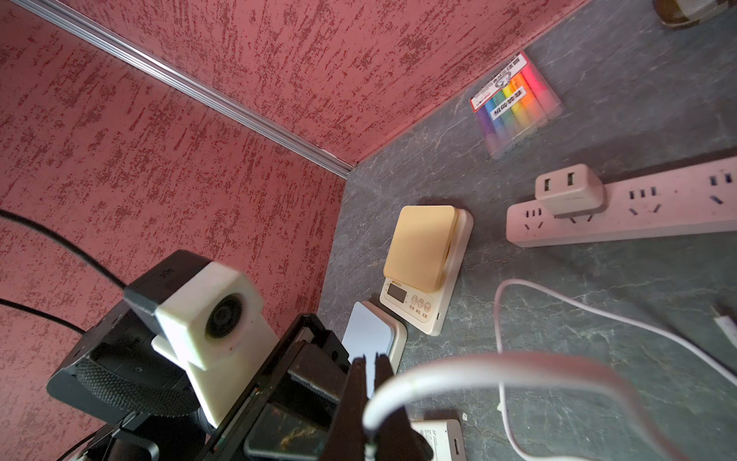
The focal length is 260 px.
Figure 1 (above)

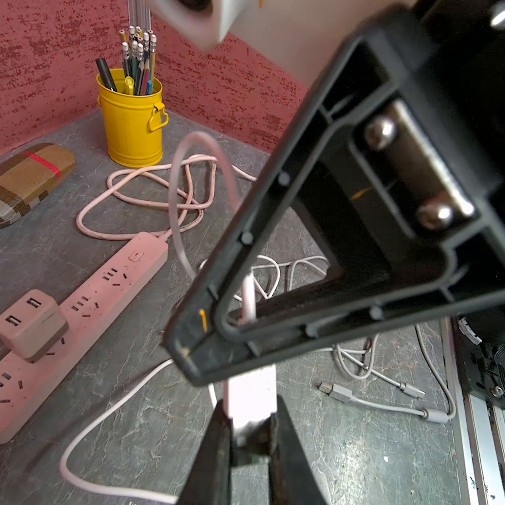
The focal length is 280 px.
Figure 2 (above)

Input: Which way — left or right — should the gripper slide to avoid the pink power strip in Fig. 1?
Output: left
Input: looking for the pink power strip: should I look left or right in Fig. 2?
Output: left
